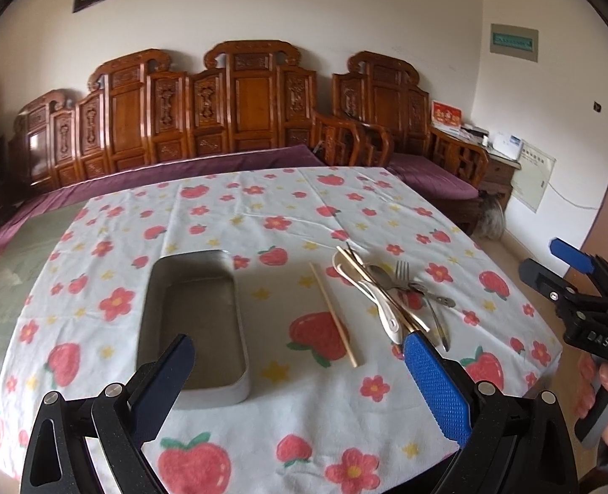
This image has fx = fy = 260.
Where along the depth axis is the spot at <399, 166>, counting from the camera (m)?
Somewhere near 1.215 m.
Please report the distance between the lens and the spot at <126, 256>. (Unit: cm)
The depth is 41.6 cm.
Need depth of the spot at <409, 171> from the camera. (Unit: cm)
Roughly 115.8 cm from the viewpoint.
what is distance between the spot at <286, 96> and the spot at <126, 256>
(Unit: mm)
Close to 1207 mm.
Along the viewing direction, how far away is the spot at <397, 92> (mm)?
1367 mm, roughly.
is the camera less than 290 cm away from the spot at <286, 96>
Yes
